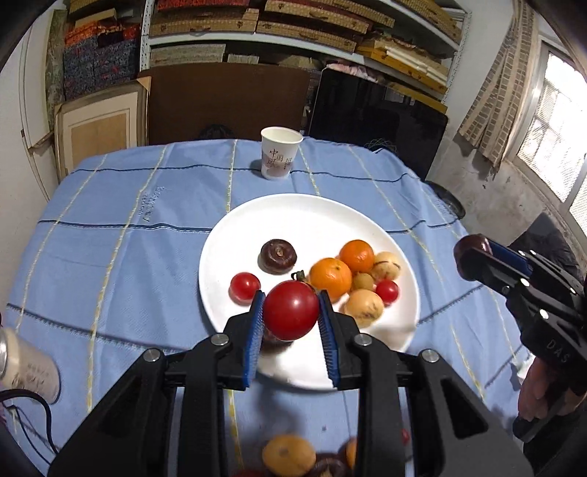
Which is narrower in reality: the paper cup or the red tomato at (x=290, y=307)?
red tomato
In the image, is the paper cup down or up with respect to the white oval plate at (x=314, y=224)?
up
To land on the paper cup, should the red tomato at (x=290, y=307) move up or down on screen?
up
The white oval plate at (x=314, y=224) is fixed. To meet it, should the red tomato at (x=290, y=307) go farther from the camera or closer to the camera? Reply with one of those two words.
farther
